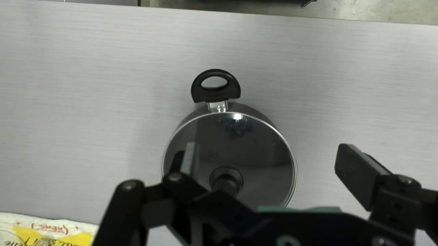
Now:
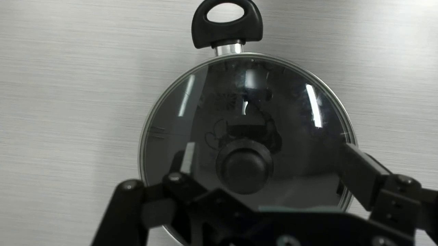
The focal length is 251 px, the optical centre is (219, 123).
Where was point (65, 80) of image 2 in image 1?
[98, 103]
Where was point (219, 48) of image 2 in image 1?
[210, 103]
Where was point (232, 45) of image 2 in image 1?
[219, 102]
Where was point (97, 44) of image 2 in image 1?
[119, 76]
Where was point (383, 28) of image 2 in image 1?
[338, 66]
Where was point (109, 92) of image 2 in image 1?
[132, 112]
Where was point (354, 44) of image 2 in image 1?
[315, 78]
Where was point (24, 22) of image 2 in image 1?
[60, 59]
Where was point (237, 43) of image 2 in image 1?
[223, 100]
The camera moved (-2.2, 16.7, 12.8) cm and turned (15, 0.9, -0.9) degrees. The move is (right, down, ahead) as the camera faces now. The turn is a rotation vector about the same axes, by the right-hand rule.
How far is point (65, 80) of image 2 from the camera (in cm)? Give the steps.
Same point in image 1: (98, 103)
Lens distortion: small
With the camera's turn undone = (98, 103) rotated by (-15, -0.9, 0.9) degrees = (91, 167)
Disparity in y = 167 - 80 = 87 px
Pixels from centre = 167 - 123 = 44 px
Depth = (focal length · move down - pixels from centre · move ahead) / disparity = (251 · 16.7 - 44 · 12.8) / 87 = (4191.7 - 563.2) / 87 = 3628.5 / 87 = 41.7 cm
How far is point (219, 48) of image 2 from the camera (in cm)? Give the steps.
Same point in image 1: (210, 103)
Lens distortion: small
With the camera's turn undone = (210, 103) rotated by (-15, -0.9, 0.9) degrees = (206, 169)
Disparity in y = 169 - 48 = 121 px
Pixels from centre = 169 - 123 = 46 px
Depth = (focal length · move down - pixels from centre · move ahead) / disparity = (251 · 16.7 - 46 · 12.8) / 121 = (4191.7 - 588.8) / 121 = 3602.9 / 121 = 29.8 cm
